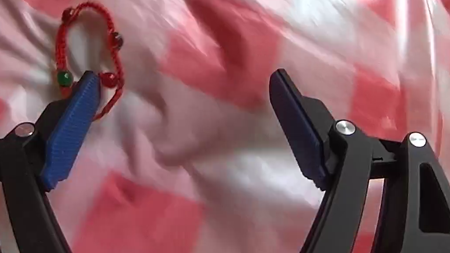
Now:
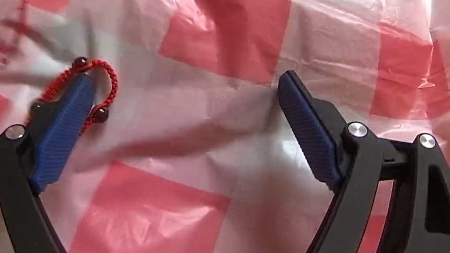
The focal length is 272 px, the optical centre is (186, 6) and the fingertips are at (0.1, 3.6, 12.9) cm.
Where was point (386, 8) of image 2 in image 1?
[364, 51]
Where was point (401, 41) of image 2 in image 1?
[373, 84]
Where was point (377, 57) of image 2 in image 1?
[351, 97]
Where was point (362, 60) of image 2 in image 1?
[338, 98]
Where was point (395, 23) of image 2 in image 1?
[369, 66]
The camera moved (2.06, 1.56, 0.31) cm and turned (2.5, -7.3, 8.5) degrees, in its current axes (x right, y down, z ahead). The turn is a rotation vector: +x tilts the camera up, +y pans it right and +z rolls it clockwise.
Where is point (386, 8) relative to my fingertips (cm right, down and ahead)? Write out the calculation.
In image 1: (364, 51)
Lens distortion: too large to triangulate
Depth ≈ 13.8 cm
Right of the camera ≈ 12.7 cm
Down from the camera ≈ 0.1 cm
Offset = (right, down, depth) - fingertips = (12.7, 0.1, 13.8) - (0.1, 3.6, 12.9) = (12.6, -3.5, 0.9) cm
Between the fingers? no
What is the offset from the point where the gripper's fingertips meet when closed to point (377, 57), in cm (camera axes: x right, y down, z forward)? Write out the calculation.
In image 1: (351, 97)
Lens distortion: noticeable, but triangulation still works here
Without the rotation = (351, 97) rotated by (-2.5, 7.3, -8.5) degrees = (420, 89)
Disparity in x = 420 - 377 = 43 px
Pixels from centre = 420 - 186 = 234 px
Depth = (focal length × move right - pixels from centre × move ahead) / disparity = (272 × 2.06 - 234 × 0.31) / 43 = (560.32 - 72.54) / 43 = 487.78 / 43 = 11.3 cm
Right of the camera ≈ 9.9 cm
Down from the camera ≈ 2.6 cm
Offset = (right, down, depth) - fingertips = (9.9, 2.6, 11.3) - (0.1, 3.6, 12.9) = (9.8, -1.0, -1.6) cm
Between the fingers? no
